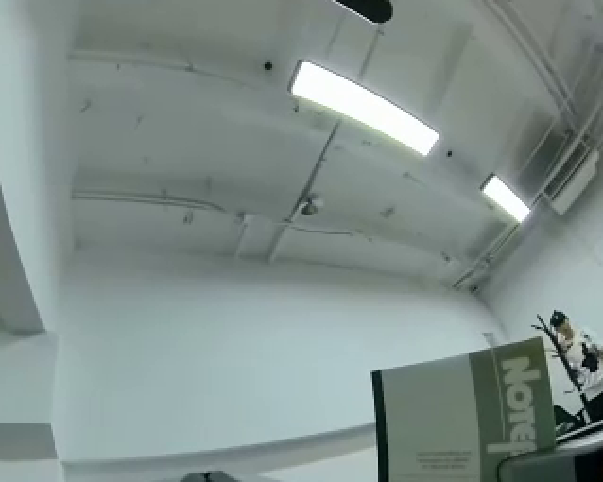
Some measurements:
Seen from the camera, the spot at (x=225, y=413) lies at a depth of 1.40 m.
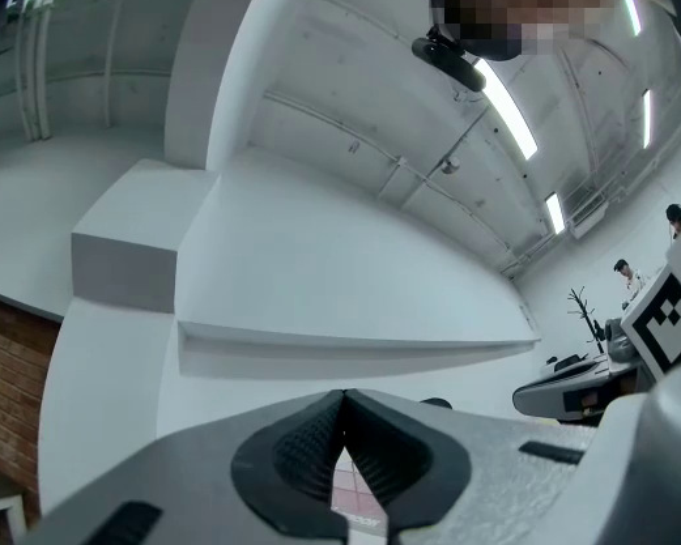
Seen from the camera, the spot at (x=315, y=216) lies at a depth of 1.33 m.
